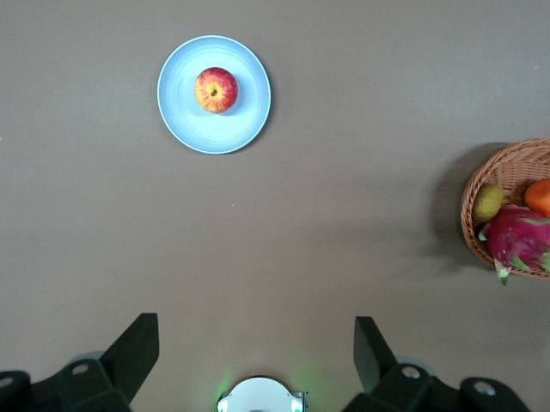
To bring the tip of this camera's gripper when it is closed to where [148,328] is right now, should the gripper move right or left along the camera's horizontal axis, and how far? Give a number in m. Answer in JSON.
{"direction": "left", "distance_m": 0.044}

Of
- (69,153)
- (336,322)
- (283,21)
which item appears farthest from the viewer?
(336,322)

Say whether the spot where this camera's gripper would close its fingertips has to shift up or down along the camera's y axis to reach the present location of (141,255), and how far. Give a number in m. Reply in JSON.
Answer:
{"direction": "down", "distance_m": 0.029}

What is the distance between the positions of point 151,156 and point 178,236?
0.529ft

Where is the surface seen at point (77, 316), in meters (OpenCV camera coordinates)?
(-0.420, 0.224, 0.693)

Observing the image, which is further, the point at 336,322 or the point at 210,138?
the point at 336,322

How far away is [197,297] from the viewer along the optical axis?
2.244ft

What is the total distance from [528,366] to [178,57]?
0.944m

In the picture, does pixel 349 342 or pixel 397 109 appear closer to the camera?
pixel 397 109

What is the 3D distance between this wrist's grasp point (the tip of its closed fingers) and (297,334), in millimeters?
576

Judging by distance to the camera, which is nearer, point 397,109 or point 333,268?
point 397,109

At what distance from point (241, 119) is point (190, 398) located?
2.008 ft

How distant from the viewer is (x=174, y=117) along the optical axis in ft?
1.950

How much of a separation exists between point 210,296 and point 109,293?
0.208m

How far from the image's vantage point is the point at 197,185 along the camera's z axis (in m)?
0.636

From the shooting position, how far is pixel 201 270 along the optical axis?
2.203 feet

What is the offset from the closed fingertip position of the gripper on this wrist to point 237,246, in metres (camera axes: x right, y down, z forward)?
(-0.069, 0.011, 0.497)

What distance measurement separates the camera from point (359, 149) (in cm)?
62.1

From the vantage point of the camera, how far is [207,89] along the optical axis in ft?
1.754

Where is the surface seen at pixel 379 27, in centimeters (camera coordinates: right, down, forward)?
(17.7, -31.9, 57.6)

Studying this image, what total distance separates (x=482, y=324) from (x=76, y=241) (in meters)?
0.853

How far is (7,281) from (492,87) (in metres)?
1.016

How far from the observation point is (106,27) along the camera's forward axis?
57.7 cm

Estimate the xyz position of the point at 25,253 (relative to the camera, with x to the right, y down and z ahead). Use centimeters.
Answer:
(-50.8, 8.8, 66.4)

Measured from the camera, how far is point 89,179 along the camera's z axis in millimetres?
633

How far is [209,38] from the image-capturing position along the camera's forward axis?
561 mm

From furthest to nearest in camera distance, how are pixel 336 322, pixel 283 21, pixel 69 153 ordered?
1. pixel 336 322
2. pixel 69 153
3. pixel 283 21
